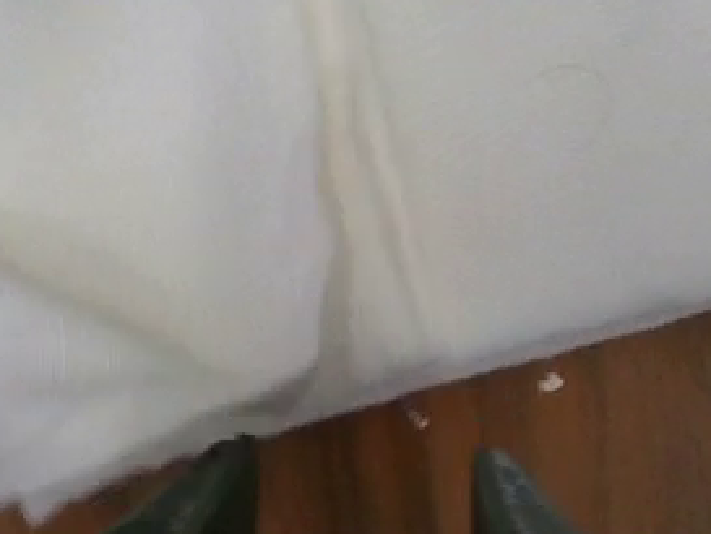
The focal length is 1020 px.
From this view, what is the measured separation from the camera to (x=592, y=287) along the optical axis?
0.585ft

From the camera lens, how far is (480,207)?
180 mm

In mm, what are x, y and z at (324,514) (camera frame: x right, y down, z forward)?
(-6, 49, 200)

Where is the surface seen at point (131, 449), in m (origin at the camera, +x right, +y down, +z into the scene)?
(-0.040, 0.033, 0.184)

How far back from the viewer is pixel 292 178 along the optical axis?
18.0 cm

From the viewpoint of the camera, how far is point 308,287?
0.599ft

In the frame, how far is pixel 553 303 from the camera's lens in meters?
0.18

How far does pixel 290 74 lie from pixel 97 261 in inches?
1.87

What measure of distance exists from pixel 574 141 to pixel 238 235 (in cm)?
6.1

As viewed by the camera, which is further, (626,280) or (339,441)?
(339,441)

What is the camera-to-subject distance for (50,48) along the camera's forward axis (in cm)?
18.1

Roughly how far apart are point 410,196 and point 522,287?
0.085 ft

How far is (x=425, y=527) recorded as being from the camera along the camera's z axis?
19.9cm

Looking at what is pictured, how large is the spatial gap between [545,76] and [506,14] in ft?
0.04

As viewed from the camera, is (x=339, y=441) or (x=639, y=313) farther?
(x=339, y=441)

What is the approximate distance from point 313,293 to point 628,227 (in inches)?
2.24

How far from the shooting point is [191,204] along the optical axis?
18.2cm

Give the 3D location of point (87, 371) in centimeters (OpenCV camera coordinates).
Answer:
(-4.7, 1.8, 18.1)

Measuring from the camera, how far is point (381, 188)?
0.595 feet

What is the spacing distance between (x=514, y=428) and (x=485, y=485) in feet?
0.24
